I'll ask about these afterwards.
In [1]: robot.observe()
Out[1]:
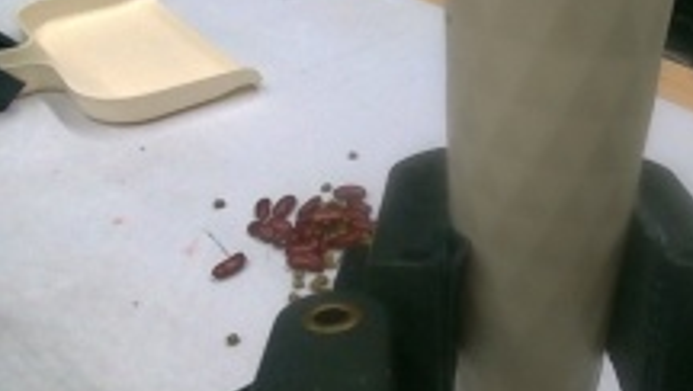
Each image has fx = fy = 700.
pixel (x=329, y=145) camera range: 40.9 centimeters
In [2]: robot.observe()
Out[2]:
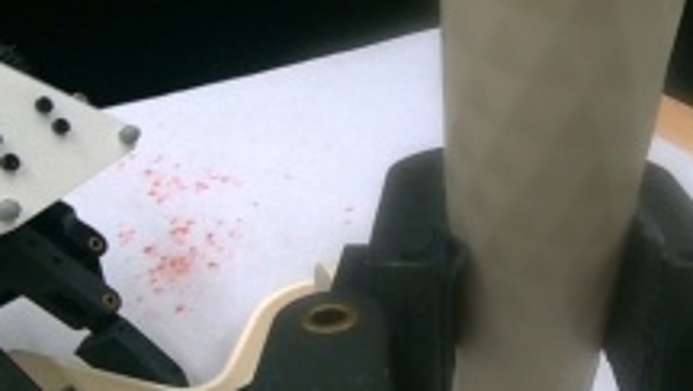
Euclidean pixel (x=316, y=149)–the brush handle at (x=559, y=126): 39.9 centimeters
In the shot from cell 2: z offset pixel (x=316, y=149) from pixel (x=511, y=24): 40.1 centimeters
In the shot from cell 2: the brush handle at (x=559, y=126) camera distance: 6.8 centimeters
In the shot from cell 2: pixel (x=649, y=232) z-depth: 7.7 centimeters
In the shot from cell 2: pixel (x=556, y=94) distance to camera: 6.6 centimeters
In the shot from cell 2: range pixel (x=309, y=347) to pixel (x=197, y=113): 45.3 centimeters
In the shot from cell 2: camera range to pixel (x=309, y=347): 6.8 centimeters
